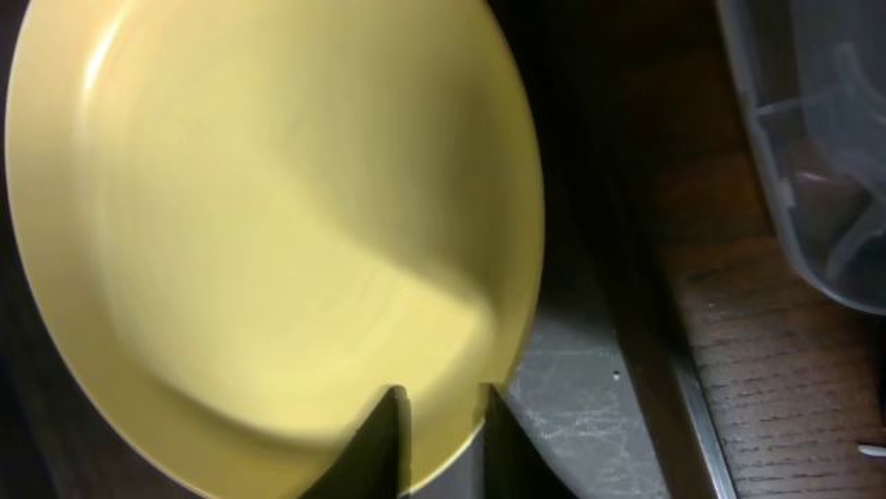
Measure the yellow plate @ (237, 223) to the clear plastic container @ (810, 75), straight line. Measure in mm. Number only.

153

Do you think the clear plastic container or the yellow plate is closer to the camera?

clear plastic container

